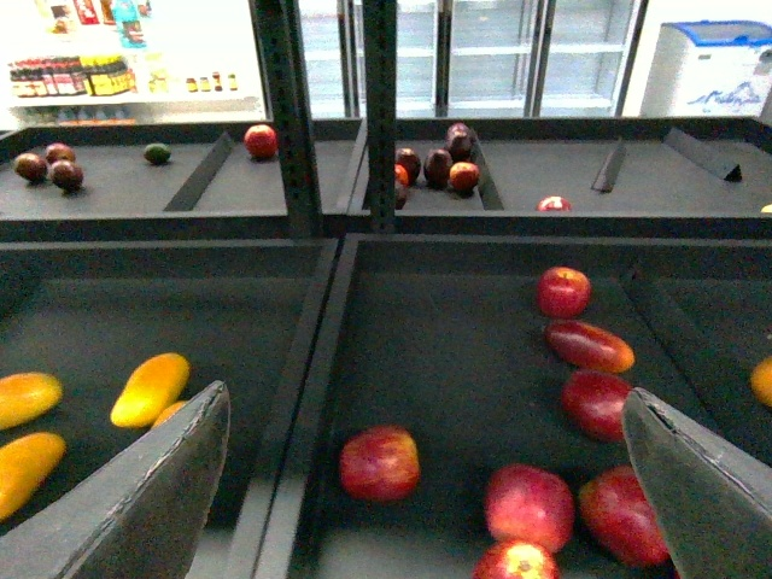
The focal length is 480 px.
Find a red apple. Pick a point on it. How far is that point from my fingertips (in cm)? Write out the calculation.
Where the fingertips would meet: at (424, 403), depth ≈ 10.0 cm
Red apple: at (380, 461), depth ≈ 48.9 cm
Ahead = object depth - fingertip depth = 48.9 - 10.0 = 38.9 cm
Right of the fingertips ≈ -1.4 cm
Down from the fingertips ≈ 14.7 cm
Distance = sqrt(ahead^2 + right^2 + down^2) = sqrt(38.9^2 + (-1.4)^2 + 14.7^2) = 41.6 cm
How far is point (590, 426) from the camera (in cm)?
55.6
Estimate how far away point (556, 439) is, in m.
0.574
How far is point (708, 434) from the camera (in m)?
0.082
